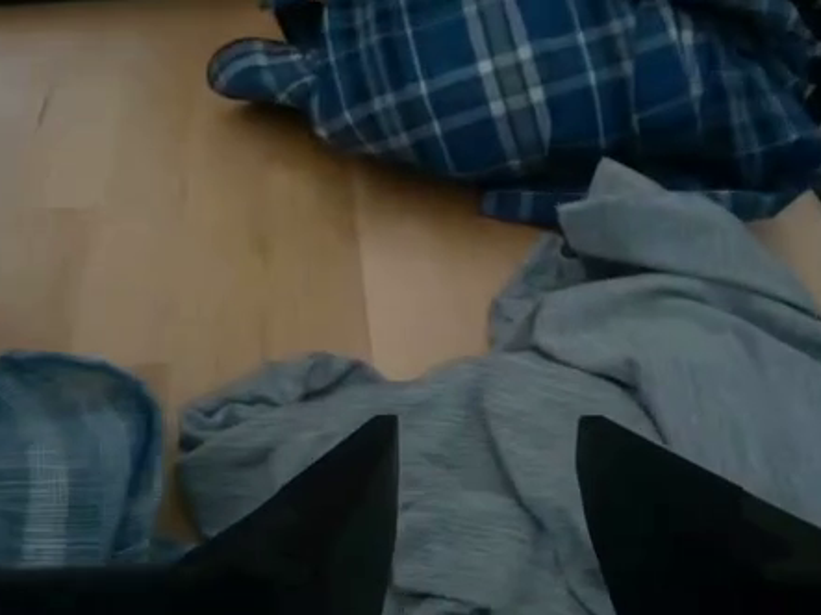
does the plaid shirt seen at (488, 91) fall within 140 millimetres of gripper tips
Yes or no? no
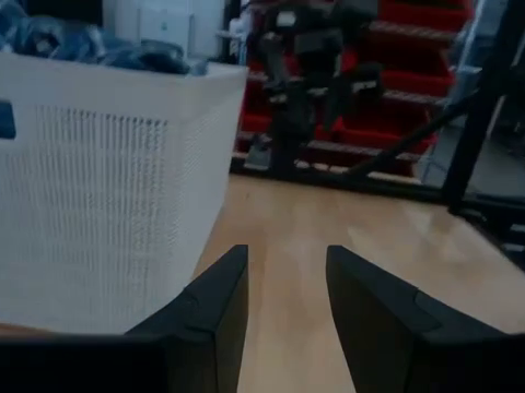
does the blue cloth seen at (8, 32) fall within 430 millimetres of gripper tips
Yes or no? yes
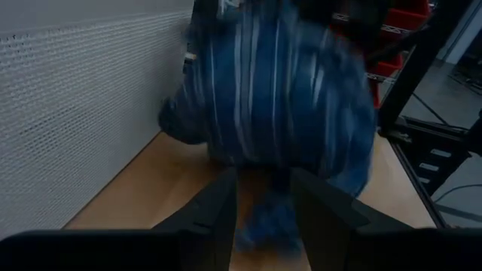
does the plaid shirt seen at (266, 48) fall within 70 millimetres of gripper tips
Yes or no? no
